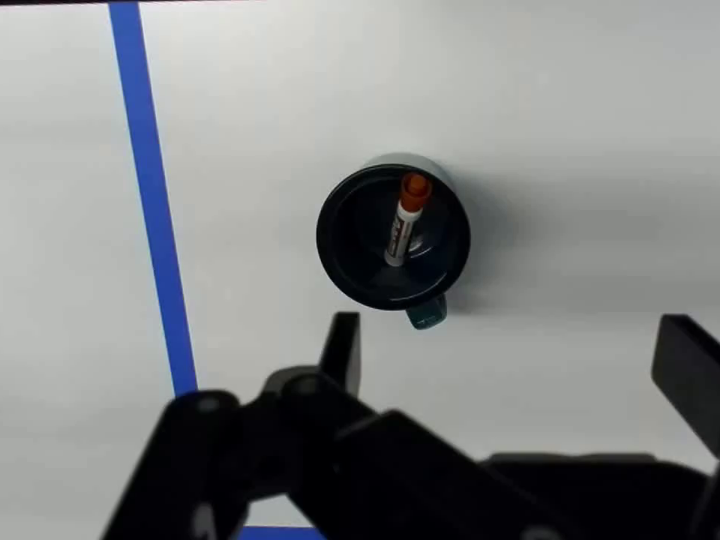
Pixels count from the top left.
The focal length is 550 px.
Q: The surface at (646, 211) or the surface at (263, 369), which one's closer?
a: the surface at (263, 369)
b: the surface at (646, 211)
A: b
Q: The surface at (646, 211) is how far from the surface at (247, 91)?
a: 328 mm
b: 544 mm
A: a
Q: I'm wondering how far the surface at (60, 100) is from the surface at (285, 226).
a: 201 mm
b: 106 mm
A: a
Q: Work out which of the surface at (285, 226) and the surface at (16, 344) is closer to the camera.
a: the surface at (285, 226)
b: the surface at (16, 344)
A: a
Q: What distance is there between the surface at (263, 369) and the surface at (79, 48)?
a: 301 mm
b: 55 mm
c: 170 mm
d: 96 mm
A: a
